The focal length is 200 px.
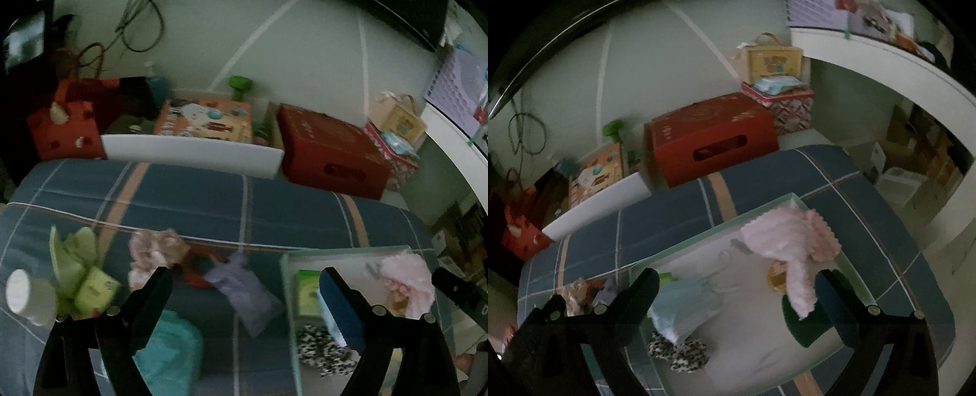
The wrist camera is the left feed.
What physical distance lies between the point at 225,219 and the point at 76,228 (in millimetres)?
252

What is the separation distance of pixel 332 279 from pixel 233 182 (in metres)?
0.294

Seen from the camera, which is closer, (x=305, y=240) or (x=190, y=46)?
(x=305, y=240)

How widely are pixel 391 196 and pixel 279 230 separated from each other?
1.842 ft

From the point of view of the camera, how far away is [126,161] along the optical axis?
0.362m

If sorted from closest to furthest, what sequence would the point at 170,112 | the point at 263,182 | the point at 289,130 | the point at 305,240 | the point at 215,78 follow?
1. the point at 305,240
2. the point at 263,182
3. the point at 170,112
4. the point at 289,130
5. the point at 215,78

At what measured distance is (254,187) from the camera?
37.0 cm

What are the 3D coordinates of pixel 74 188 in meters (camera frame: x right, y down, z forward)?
(-0.324, -0.027, 0.286)

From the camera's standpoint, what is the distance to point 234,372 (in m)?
0.164

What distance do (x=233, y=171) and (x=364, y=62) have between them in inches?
23.18

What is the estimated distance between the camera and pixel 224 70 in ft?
1.780

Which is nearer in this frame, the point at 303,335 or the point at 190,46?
the point at 303,335

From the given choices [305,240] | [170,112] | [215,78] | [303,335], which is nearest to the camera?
[303,335]

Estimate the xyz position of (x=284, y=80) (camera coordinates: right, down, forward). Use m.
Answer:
(0.128, -0.381, 0.561)

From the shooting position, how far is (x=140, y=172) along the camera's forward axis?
346 mm

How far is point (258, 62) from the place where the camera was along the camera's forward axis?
52.3 centimetres

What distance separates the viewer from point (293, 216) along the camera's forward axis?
339 millimetres

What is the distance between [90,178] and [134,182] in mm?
104

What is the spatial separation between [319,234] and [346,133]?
0.421 m

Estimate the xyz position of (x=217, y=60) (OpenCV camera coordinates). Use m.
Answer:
(-0.079, -0.426, 0.517)

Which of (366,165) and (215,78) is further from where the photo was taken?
(215,78)

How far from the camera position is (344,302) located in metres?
0.075

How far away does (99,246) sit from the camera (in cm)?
23.1
